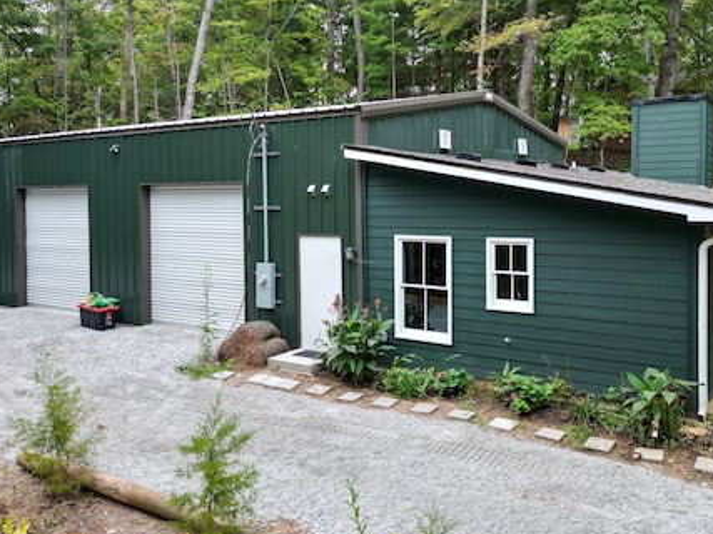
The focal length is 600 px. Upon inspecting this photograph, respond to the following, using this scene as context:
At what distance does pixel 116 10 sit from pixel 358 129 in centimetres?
2107

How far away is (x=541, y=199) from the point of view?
264 inches

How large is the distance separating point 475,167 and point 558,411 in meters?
2.75

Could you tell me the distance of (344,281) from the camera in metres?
8.31

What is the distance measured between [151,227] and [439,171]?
598cm

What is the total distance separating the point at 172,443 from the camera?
5.74m

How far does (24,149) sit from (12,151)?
1.36ft

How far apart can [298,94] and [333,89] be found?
184cm

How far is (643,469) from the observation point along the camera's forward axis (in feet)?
17.4

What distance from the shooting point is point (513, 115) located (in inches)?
502

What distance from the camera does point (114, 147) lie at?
10.8 metres

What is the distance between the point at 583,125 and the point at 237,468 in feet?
53.0

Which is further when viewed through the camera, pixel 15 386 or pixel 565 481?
pixel 15 386

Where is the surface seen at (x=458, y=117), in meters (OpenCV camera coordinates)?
(1.77, -2.63, 10.45)

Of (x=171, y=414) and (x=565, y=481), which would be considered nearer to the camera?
(x=565, y=481)

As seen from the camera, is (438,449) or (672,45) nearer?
(438,449)

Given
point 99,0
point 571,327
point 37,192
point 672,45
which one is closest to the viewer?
point 571,327

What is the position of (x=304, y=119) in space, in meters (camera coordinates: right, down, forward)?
(-0.75, -2.14, 8.51)

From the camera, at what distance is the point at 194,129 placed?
9783 millimetres

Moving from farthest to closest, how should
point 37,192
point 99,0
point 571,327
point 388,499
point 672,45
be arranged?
point 99,0, point 672,45, point 37,192, point 571,327, point 388,499

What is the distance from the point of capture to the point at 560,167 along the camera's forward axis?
1091cm

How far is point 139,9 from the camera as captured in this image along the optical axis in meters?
20.7

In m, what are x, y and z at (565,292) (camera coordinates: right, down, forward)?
(2.25, 0.27, 6.70)
